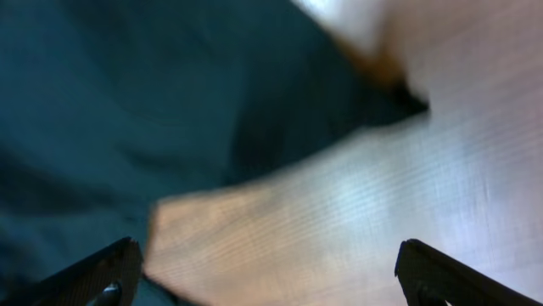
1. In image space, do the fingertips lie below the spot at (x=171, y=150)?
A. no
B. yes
B
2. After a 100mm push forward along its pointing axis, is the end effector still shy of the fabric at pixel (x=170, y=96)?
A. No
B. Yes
A
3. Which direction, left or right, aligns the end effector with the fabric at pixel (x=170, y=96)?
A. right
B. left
B
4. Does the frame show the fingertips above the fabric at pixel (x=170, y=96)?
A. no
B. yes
A
